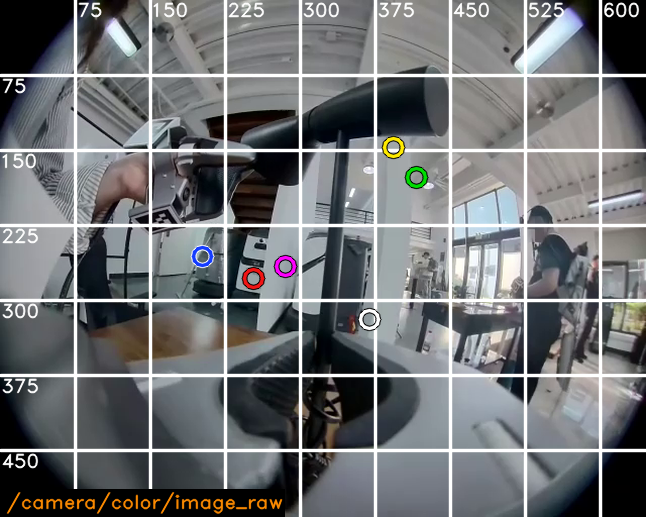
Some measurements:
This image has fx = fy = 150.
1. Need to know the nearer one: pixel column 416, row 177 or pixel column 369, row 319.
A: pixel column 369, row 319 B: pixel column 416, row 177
A: pixel column 369, row 319
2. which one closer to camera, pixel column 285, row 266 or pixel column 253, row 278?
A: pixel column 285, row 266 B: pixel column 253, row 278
A: pixel column 285, row 266
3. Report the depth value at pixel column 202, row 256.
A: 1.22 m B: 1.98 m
B: 1.98 m
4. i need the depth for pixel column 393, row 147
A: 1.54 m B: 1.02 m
B: 1.02 m
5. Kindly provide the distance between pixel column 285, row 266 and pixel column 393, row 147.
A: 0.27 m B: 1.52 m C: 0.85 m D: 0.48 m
B: 1.52 m
